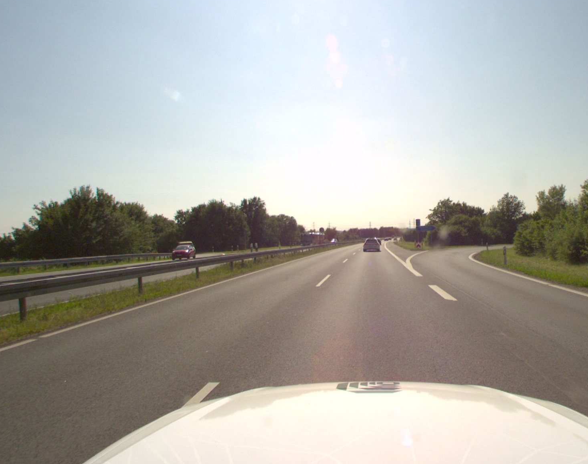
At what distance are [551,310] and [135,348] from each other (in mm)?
7519

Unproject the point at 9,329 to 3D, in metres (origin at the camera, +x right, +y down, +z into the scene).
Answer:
(-4.85, 1.70, 7.81)

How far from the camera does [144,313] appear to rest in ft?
29.3

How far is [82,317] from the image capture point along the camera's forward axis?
8926mm

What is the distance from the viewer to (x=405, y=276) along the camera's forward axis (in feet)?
48.2

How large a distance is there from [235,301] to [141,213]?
59227 mm

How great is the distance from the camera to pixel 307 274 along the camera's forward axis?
17.1m

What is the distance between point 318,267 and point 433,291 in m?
10.4

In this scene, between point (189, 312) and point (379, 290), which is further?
point (379, 290)

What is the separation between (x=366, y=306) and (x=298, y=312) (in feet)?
4.90

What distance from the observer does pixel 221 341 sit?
6.06 meters

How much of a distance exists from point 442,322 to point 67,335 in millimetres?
6292

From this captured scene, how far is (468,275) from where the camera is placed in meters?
14.4

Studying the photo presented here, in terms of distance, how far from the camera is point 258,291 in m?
11.7

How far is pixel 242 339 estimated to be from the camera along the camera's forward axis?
609 centimetres

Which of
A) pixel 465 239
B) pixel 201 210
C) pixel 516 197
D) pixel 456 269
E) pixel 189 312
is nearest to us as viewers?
pixel 189 312

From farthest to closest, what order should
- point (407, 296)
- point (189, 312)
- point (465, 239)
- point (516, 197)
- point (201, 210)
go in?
point (201, 210) → point (516, 197) → point (465, 239) → point (407, 296) → point (189, 312)

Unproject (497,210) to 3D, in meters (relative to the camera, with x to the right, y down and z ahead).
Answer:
(40.30, -4.28, 70.80)

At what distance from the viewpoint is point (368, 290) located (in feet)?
36.3

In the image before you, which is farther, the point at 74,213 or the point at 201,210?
the point at 201,210

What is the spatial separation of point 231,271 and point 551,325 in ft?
50.4

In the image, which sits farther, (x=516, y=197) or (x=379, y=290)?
(x=516, y=197)

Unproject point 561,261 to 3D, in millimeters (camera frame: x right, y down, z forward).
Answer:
(17998, 1967, 23300)
